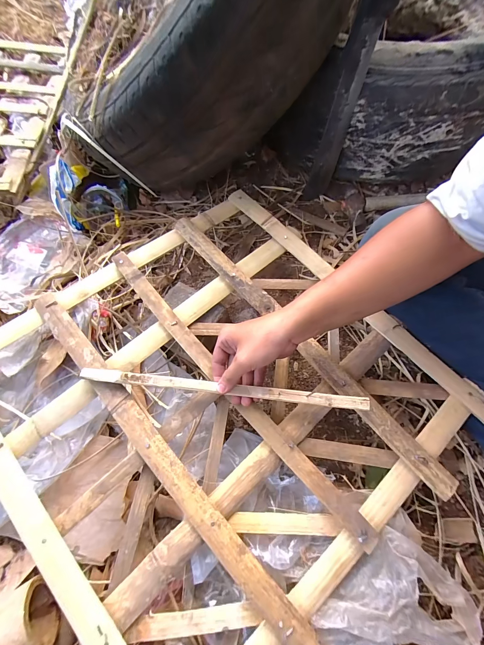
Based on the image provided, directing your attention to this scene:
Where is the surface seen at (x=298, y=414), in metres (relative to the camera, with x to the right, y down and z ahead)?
(0.074, 0.120, 0.351)

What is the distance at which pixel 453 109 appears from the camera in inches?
16.19

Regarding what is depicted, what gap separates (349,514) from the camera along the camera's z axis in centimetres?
31.0

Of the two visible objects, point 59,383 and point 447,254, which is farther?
point 59,383

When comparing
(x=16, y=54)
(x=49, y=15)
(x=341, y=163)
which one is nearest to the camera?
(x=341, y=163)

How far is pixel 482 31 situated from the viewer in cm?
49.8

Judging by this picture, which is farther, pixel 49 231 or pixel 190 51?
pixel 49 231

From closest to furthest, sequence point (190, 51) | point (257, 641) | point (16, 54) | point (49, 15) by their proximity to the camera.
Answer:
1. point (257, 641)
2. point (190, 51)
3. point (16, 54)
4. point (49, 15)

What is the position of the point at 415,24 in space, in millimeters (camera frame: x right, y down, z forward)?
(401, -688, 624)

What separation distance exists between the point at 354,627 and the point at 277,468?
6.40 inches

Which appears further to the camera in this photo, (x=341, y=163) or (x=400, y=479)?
(x=341, y=163)

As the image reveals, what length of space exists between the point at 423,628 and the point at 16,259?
2.693 ft

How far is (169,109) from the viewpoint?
1.217ft

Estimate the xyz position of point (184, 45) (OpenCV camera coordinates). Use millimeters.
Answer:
(-67, -321, 313)

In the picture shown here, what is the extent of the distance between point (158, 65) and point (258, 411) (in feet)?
1.453

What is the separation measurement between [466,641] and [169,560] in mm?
306

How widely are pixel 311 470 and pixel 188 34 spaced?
524 mm

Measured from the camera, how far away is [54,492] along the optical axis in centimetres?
39.5

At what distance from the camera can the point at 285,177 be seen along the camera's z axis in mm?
579

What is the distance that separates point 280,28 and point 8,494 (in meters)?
0.646

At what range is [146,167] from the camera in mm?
466

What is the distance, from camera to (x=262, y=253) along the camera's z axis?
440 mm

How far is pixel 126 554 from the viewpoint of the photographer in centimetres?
30.7
